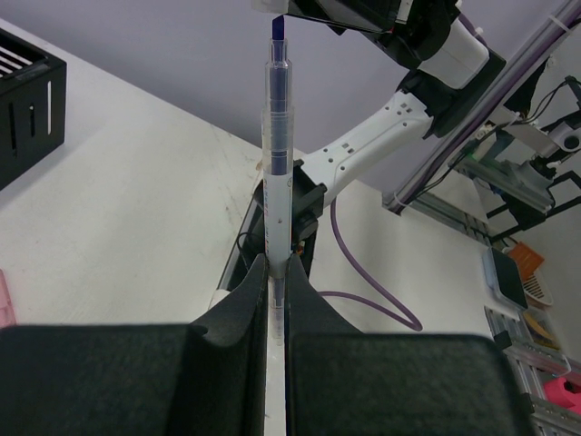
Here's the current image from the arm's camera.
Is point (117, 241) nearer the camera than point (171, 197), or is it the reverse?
Point (117, 241) is closer.
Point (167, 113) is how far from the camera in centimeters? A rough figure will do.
Close to 67 cm.
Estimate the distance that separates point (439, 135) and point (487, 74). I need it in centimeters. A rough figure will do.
They're about 10 cm apart.
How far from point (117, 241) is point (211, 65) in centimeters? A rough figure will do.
roughly 40 cm
